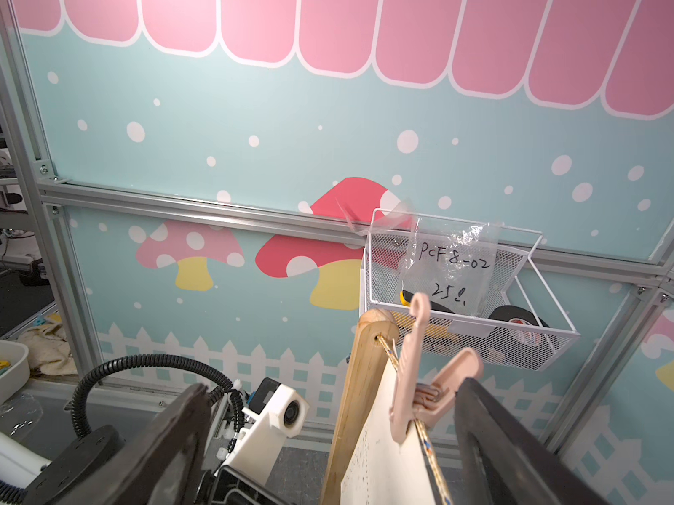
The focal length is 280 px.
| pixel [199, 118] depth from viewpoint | 15.8 in |
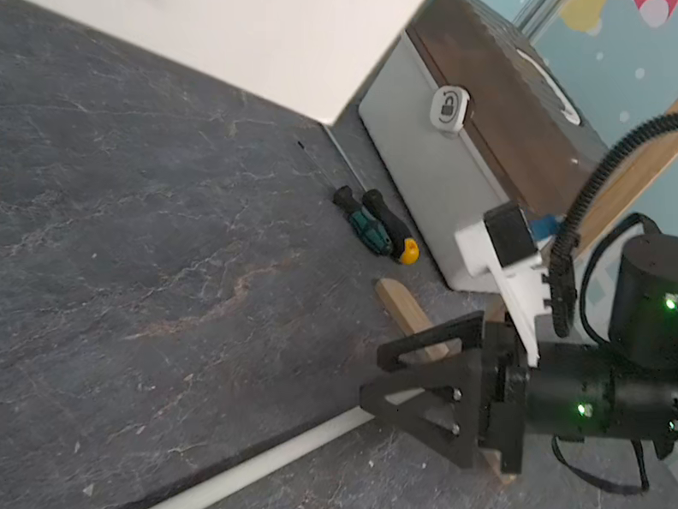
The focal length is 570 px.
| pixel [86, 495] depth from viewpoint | 14.1 in |
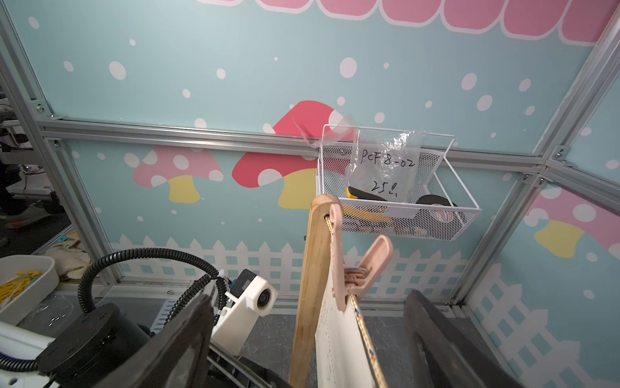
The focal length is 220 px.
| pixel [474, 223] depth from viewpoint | 22.3 in |
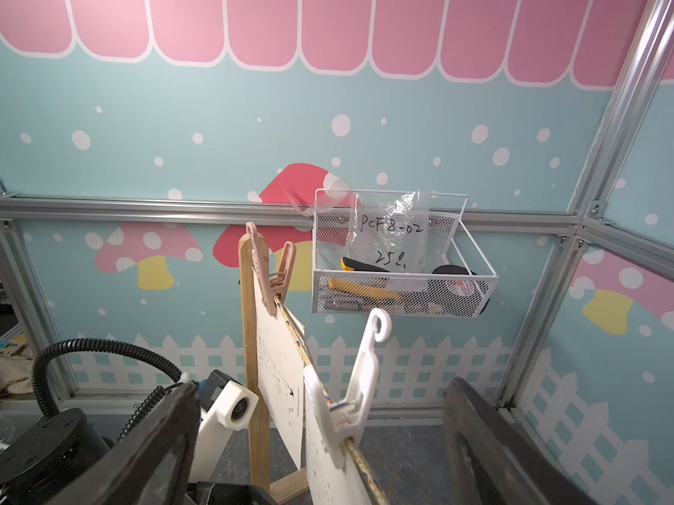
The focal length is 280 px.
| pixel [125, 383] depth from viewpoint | 23.8 in |
